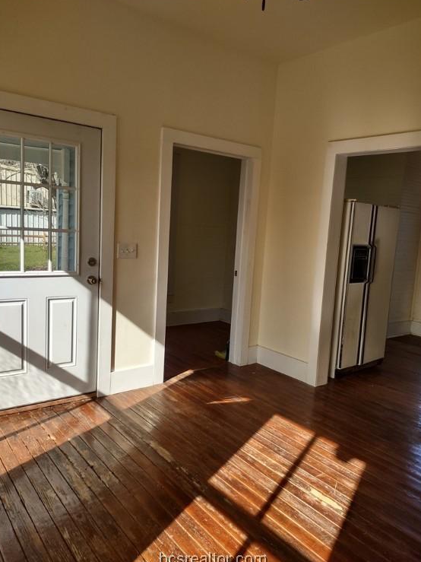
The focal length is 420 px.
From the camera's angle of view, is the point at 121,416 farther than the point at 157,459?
Yes

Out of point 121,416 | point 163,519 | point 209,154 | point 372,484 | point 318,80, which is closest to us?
point 163,519

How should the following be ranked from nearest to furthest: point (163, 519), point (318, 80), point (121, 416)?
point (163, 519) → point (121, 416) → point (318, 80)

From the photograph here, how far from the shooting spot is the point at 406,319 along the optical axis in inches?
252

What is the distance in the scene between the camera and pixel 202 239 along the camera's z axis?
20.3 feet

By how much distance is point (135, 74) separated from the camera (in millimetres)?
3279

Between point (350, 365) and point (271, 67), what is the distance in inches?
121

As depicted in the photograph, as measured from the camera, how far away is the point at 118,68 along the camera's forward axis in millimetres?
3178

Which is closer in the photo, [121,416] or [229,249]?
[121,416]

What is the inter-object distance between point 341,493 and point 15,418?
221 centimetres

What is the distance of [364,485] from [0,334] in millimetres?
2547

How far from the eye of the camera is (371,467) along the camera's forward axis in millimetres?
2614

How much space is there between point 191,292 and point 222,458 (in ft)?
12.1

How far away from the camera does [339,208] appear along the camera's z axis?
3.80 meters

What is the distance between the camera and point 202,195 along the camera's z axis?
6.07m

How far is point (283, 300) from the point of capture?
13.8ft

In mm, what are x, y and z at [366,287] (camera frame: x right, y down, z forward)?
(1590, 62, 4241)

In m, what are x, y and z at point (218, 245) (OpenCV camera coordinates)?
(0.12, -0.55, 6.38)

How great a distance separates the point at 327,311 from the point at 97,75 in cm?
275

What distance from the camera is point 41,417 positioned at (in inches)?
117

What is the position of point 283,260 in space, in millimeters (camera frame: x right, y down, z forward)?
(731, -206, 4201)

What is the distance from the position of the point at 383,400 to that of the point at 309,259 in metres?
1.43

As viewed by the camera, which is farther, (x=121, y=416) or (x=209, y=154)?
(x=209, y=154)
